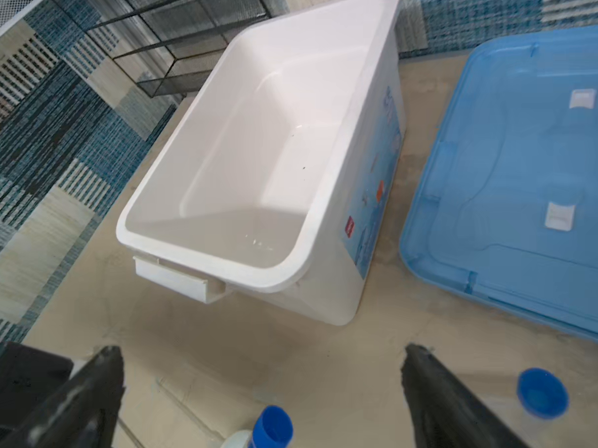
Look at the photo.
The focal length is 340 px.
Which direction, left or right, do you sweep the blue lid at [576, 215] to get it farther from the gripper, as the camera sees it? Answer: Right
Sliding the blue lid straight sideways out of the frame, which way is the shorter trip, left or right? Answer: Right
